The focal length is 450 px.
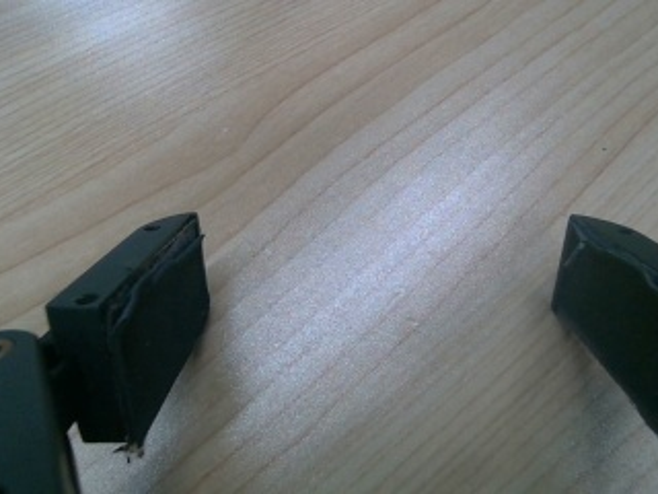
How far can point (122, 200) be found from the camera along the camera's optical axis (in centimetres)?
11.7

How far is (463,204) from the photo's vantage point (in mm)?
115

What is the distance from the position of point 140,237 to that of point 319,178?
0.052 meters

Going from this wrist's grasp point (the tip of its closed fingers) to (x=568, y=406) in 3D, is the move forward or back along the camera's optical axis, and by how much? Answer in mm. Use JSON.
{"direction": "back", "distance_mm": 18}

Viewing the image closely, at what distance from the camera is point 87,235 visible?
0.113 metres

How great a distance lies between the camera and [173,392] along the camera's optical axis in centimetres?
9.7

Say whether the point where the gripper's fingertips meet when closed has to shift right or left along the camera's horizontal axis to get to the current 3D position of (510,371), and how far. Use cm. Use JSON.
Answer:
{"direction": "right", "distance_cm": 2.4}

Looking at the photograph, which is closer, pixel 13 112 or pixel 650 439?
pixel 650 439

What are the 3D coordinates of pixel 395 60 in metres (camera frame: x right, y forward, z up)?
(0.021, 0.136, 0.058)

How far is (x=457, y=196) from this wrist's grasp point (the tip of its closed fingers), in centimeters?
2.7

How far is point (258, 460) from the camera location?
91mm

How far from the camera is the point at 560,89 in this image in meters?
0.131

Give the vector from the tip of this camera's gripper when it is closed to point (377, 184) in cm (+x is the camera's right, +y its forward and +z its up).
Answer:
(-0.4, 0.6, 2.3)

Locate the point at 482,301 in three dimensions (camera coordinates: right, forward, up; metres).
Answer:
(0.036, 0.104, -0.013)

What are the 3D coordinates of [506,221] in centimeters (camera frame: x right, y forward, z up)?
(4.6, 11.2, 0.7)

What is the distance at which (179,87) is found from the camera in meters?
0.133

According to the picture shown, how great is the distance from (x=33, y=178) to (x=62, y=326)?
77 mm

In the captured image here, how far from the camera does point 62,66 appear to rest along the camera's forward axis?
136 millimetres

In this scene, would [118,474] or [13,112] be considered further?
[13,112]

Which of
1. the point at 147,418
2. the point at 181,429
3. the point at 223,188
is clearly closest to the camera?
the point at 147,418

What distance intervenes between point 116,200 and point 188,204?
0.019 meters

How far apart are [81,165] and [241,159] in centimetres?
4.3

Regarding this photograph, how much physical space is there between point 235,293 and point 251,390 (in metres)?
0.023

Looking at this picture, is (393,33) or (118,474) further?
(393,33)

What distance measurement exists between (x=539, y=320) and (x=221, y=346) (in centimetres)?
7.4

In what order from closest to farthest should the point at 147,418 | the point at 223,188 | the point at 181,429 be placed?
the point at 147,418 → the point at 181,429 → the point at 223,188

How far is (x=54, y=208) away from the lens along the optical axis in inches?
4.57
